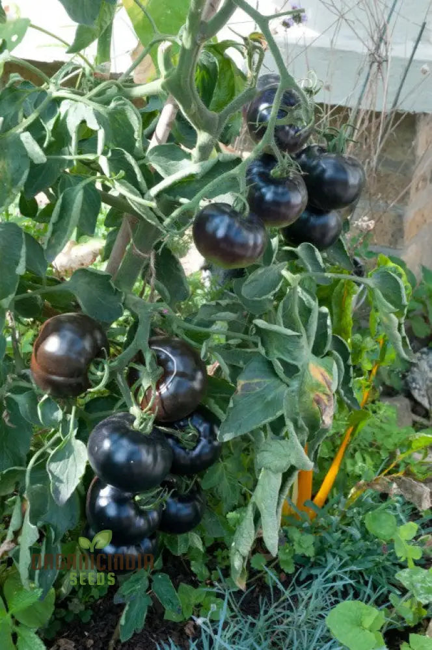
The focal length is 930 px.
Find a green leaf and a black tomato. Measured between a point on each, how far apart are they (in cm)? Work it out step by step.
Green leaf: pixel (254, 400), depth ≈ 68.3 cm
Black tomato: pixel (128, 454), depth ≈ 67.0 cm
Difference in the image plane ≈ 9.9 cm
Depth difference = 68.3 − 67.0 = 1.3 cm
Total distance = √(difference in the image plane² + depth difference²) = √(9.9² + 1.3²) = 10.0 cm
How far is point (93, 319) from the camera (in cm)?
75.0
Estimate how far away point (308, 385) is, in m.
0.678
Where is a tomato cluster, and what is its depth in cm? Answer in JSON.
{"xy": [133, 446], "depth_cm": 67.1}
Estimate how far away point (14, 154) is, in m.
0.664
